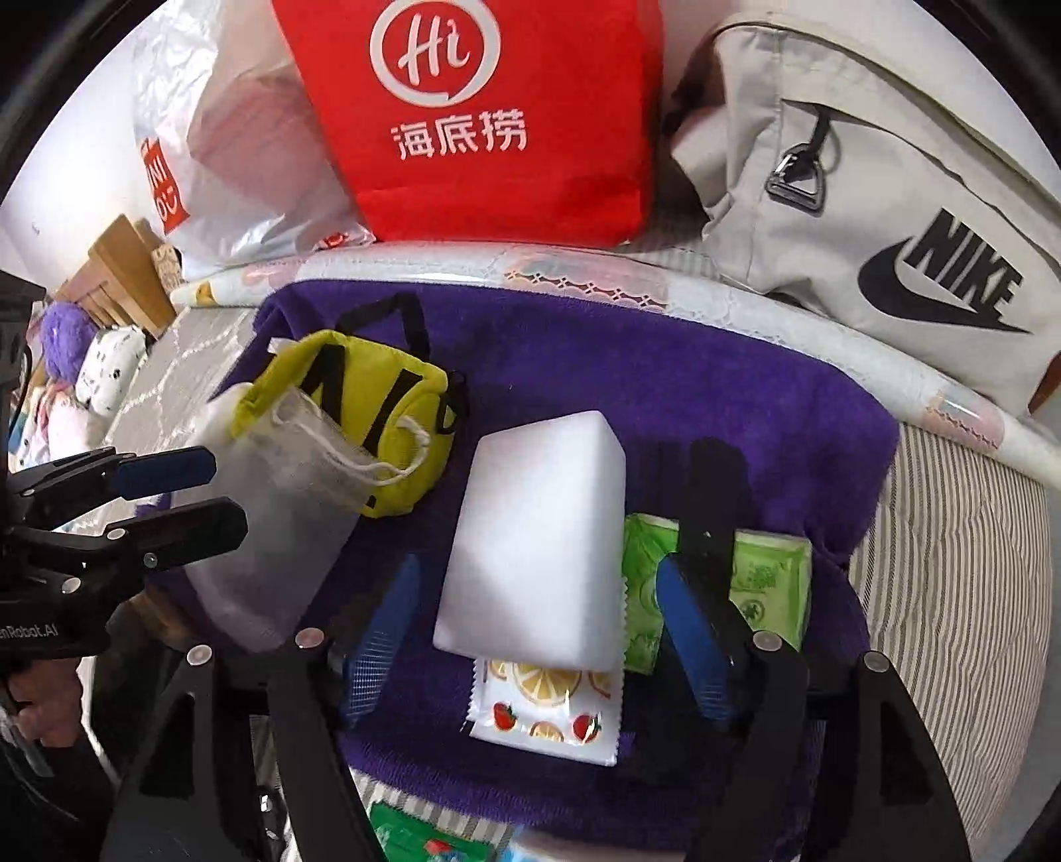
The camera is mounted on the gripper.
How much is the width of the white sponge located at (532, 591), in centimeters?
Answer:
It's about 5.4 centimeters across.
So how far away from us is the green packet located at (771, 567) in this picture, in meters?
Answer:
Around 0.119 meters.
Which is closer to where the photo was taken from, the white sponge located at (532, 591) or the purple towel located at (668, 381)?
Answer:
The white sponge, I think.
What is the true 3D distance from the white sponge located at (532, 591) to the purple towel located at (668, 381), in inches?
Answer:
I'd say 4.4 inches.
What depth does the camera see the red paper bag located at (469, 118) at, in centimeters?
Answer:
I'd estimate 17.9 centimeters.
